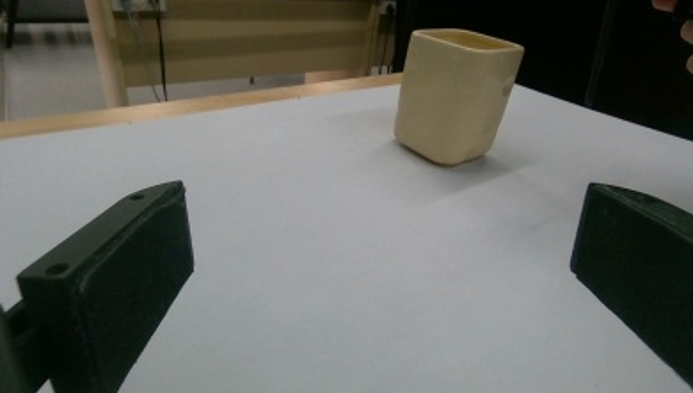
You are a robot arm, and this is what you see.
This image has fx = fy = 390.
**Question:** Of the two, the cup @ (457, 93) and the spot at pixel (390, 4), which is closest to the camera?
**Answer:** cup @ (457, 93)

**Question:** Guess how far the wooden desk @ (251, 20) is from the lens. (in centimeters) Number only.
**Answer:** 160.3

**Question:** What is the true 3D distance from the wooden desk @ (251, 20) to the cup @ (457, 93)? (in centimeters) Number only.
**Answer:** 151.2

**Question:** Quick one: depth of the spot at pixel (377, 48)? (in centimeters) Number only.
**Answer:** 199.4

